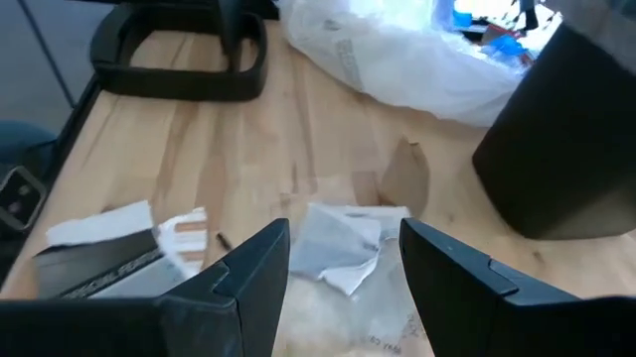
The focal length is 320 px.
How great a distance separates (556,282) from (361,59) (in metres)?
0.37

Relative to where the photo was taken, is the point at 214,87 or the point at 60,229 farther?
the point at 214,87

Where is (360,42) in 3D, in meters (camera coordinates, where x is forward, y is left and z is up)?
(0.464, -0.062, 0.199)

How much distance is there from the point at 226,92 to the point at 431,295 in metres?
0.40

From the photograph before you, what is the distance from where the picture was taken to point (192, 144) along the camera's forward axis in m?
0.38

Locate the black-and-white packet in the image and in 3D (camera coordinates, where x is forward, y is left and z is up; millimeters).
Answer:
[109,252], at (284, 185, -65)

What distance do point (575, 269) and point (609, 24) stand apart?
0.839 ft

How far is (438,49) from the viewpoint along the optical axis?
44.6 cm

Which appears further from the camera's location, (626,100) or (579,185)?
(579,185)

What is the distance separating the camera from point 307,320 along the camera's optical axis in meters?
0.28

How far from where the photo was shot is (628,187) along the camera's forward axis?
293mm

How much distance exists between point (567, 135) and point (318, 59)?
351 mm

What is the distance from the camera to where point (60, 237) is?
0.951 feet

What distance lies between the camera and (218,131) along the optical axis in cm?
40.3

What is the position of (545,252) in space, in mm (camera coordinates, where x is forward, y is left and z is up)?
(364, -260, -83)

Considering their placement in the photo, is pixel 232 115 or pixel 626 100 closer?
pixel 626 100

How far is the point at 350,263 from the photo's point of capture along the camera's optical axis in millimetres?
318

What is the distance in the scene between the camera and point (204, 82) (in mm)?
412
